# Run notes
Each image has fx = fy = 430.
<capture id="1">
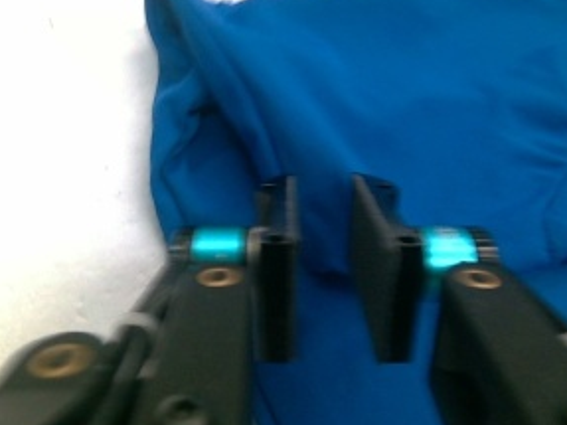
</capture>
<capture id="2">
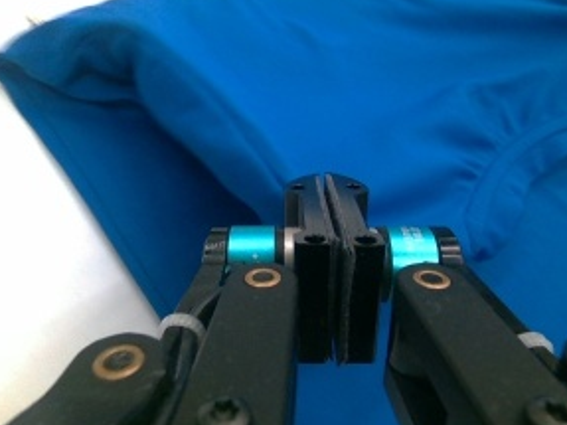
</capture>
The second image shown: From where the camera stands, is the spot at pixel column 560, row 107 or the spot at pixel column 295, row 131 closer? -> The spot at pixel column 295, row 131
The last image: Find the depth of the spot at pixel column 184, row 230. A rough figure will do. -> 16 cm
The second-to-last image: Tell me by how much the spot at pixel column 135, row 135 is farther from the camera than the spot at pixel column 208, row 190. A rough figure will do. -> 2 cm
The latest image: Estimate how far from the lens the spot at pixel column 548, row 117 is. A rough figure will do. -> 24 cm
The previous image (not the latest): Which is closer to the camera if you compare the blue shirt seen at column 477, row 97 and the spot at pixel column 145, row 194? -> The spot at pixel column 145, row 194
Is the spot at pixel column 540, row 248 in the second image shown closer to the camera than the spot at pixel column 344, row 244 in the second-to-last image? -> No
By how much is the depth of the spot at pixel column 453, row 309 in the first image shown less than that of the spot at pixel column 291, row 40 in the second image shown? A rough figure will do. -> 14 cm
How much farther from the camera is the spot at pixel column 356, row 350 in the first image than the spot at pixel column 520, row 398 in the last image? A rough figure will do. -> 5 cm
